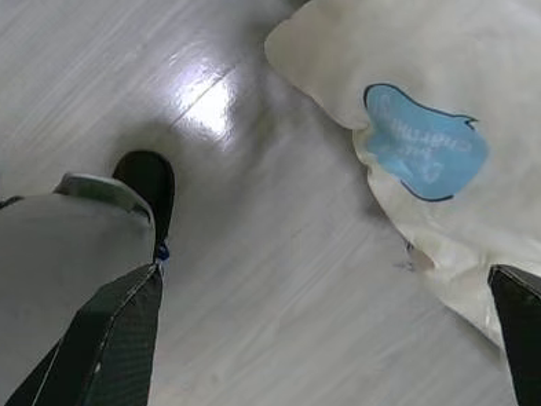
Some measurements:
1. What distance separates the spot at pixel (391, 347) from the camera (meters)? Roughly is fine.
0.72 meters
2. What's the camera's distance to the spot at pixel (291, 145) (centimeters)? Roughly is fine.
63 centimeters
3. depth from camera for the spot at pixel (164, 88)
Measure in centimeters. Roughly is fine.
61 centimeters
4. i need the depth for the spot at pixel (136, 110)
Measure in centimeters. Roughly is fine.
61 centimeters
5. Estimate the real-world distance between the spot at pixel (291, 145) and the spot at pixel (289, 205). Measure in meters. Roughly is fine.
0.07 meters
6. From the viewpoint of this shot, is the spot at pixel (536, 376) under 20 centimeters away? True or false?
true
